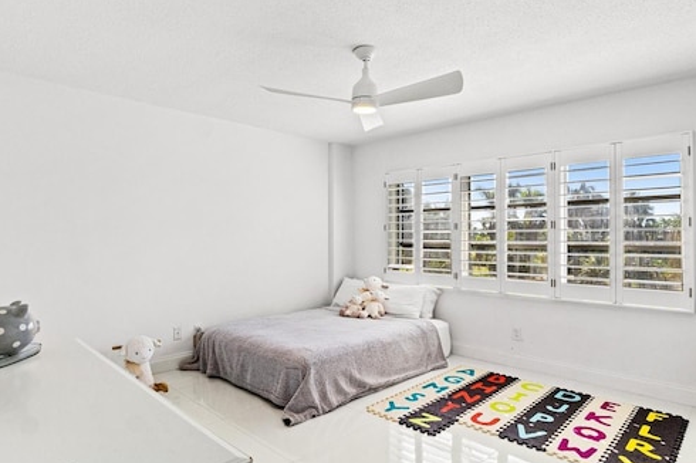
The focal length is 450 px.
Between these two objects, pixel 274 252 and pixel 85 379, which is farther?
pixel 274 252

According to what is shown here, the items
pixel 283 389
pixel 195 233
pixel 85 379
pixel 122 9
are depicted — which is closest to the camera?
pixel 85 379

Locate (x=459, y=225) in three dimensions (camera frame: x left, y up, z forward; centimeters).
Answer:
(-114, 7, 462)

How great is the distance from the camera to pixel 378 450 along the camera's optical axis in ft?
9.01

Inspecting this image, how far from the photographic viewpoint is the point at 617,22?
2.44 metres

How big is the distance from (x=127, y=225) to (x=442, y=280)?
3100mm

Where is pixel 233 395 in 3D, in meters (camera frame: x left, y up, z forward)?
(0.92, -1.31, 3.59)

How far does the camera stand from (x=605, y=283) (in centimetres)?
372

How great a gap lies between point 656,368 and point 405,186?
2849mm

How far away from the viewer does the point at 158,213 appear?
4.01 metres

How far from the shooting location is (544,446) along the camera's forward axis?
277cm

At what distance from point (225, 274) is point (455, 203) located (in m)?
2.45

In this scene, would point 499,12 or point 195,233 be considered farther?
point 195,233

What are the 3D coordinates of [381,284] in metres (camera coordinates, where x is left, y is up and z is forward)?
(-0.36, -0.59, 4.97)

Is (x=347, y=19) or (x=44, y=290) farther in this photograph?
(x=44, y=290)

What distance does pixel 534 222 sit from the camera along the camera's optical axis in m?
4.10

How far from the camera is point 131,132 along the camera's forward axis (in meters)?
3.83

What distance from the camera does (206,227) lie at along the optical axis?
4349mm

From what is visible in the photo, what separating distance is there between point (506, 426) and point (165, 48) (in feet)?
10.8

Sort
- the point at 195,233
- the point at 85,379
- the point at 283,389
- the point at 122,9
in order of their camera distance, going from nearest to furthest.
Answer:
the point at 85,379
the point at 122,9
the point at 283,389
the point at 195,233

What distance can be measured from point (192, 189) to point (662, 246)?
3.96m

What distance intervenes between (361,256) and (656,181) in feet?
10.3

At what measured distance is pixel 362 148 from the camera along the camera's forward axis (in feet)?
18.4
